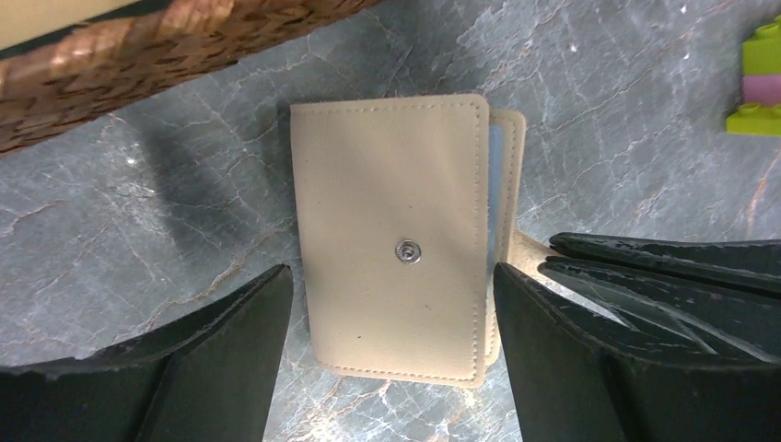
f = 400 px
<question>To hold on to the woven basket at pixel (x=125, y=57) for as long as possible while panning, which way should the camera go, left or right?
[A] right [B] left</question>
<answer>B</answer>
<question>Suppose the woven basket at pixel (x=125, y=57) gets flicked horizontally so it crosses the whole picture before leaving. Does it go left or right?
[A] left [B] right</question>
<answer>B</answer>
